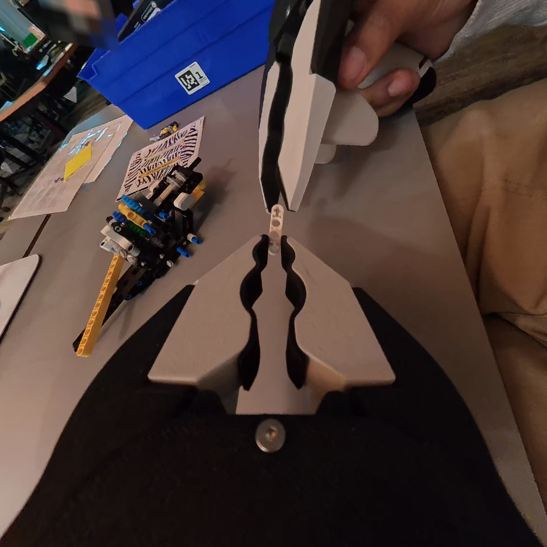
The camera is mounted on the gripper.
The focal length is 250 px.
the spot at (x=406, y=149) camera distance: 18.4 centimeters
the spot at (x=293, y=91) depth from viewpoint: 13.0 centimeters
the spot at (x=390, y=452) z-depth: 4.9 centimeters
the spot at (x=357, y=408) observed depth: 6.2 centimeters
